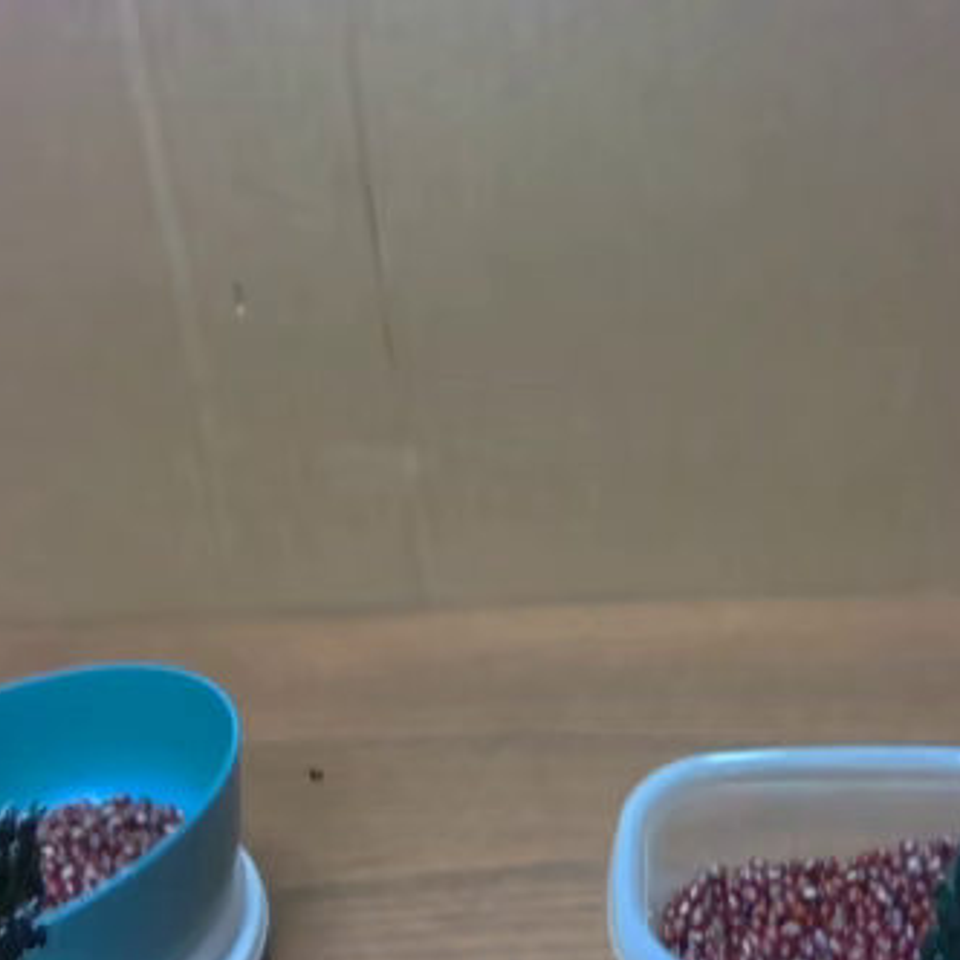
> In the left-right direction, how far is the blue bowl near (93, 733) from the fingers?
18.1cm to the left.
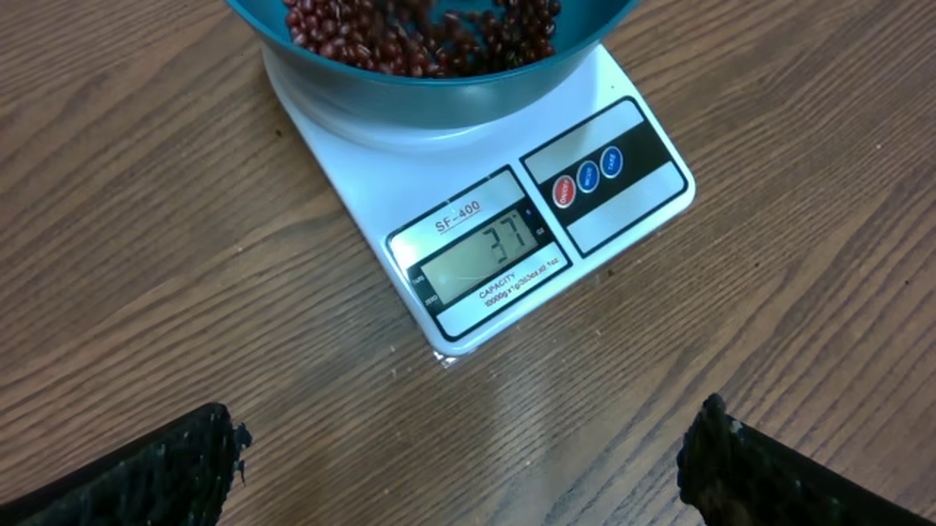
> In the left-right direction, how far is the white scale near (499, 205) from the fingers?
1.4cm to the right.
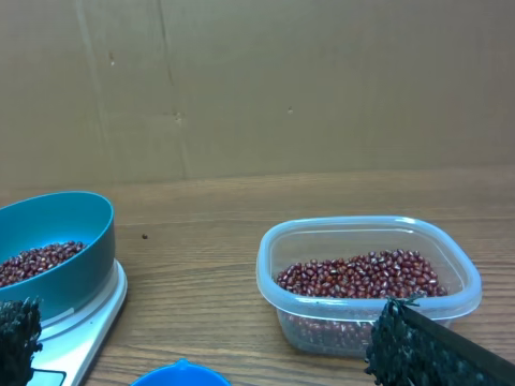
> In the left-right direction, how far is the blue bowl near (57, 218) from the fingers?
18.0cm to the left.
